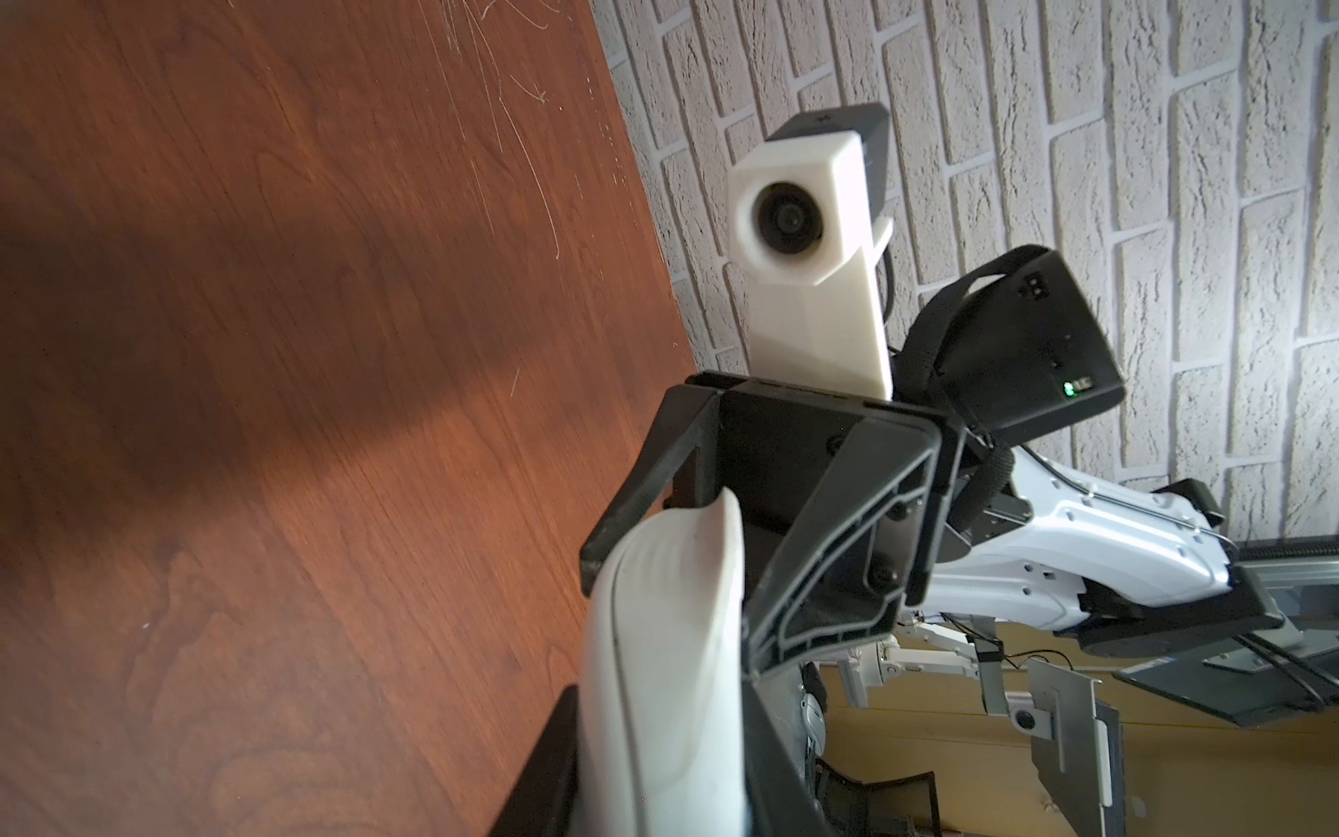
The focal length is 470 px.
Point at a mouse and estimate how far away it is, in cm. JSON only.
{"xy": [666, 651], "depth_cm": 7.5}
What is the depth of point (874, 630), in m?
0.147
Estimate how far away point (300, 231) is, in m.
0.211
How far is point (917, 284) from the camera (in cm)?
57.5
